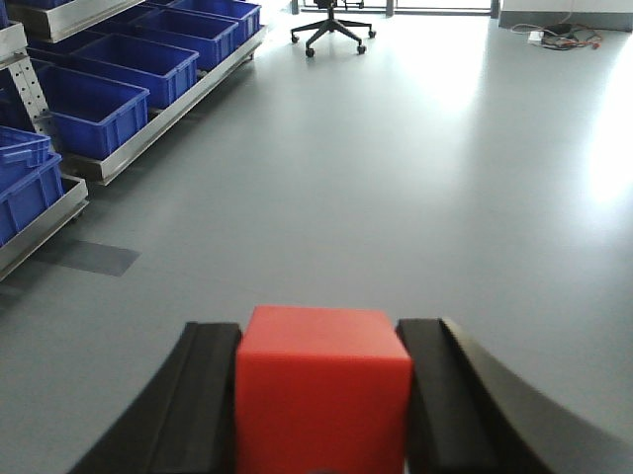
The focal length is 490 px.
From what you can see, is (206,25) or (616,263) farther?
(206,25)

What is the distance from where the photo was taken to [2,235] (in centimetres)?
142.7

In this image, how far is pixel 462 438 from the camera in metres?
0.083

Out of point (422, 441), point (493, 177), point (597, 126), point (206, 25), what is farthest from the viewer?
point (206, 25)

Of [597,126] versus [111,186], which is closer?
[111,186]

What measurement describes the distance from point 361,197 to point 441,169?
40.2cm

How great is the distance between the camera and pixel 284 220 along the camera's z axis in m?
1.851

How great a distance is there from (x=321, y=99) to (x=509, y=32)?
5.444 feet

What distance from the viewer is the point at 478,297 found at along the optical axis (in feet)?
4.860

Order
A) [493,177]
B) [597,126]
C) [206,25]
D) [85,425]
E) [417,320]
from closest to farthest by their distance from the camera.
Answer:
[417,320] → [85,425] → [493,177] → [597,126] → [206,25]

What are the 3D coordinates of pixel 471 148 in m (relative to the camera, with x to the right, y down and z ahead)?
(0.694, -0.322, 2.209)

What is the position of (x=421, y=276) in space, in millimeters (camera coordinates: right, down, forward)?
(336, 181, 1569)

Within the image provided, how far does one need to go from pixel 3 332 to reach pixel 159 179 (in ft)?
2.894

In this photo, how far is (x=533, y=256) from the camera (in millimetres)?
1615

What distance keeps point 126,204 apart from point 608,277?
5.763 ft

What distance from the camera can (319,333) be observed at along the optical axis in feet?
0.331

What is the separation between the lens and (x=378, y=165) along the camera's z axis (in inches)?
84.11

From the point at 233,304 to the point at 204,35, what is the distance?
6.127ft

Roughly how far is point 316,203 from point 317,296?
510 millimetres

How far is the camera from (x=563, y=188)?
6.302 ft

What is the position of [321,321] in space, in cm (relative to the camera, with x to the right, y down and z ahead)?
(0.1, 2.2, 10.7)

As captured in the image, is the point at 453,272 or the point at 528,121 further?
the point at 528,121

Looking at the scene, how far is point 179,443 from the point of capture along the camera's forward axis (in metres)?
0.079
